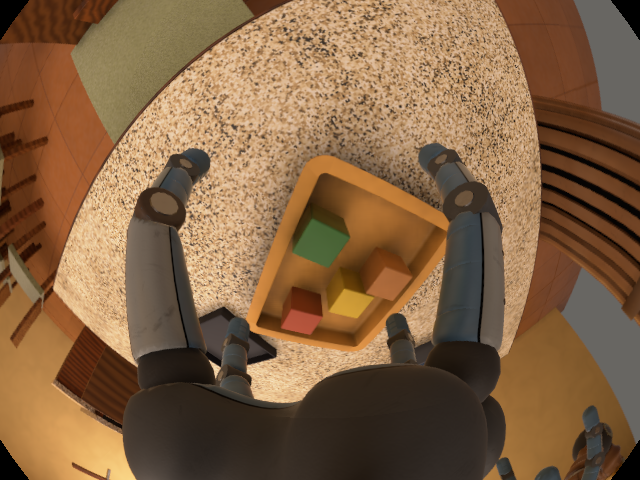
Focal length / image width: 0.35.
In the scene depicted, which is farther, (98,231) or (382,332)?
(382,332)

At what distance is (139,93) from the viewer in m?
0.345

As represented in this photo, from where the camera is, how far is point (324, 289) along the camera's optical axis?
0.286 metres

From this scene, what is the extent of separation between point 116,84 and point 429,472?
75.0cm

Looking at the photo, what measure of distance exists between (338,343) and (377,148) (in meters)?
0.266

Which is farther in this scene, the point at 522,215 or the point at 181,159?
the point at 522,215

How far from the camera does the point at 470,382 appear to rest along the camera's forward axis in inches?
1.50

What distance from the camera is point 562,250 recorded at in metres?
0.339

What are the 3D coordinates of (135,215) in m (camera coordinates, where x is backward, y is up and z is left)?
(-0.064, 0.009, 0.068)

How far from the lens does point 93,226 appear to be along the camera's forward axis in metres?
0.215

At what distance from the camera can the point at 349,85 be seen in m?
0.171

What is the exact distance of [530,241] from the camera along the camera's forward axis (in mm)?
281

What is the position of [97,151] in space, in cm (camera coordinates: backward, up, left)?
(-73.8, 48.0, 120.7)

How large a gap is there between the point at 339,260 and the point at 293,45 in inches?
9.13

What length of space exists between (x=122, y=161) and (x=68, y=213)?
1681 mm

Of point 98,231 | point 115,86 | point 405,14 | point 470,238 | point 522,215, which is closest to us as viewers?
point 470,238

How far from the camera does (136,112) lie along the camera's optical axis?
1.208ft

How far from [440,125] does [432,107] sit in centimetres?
2.1

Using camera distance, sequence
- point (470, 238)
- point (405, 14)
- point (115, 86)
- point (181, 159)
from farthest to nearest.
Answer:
1. point (115, 86)
2. point (405, 14)
3. point (181, 159)
4. point (470, 238)

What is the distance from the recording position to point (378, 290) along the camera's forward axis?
237mm

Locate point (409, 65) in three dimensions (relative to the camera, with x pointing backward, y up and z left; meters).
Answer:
(-0.160, 0.166, -0.085)

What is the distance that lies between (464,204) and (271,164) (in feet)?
0.578

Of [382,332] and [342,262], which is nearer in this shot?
[342,262]
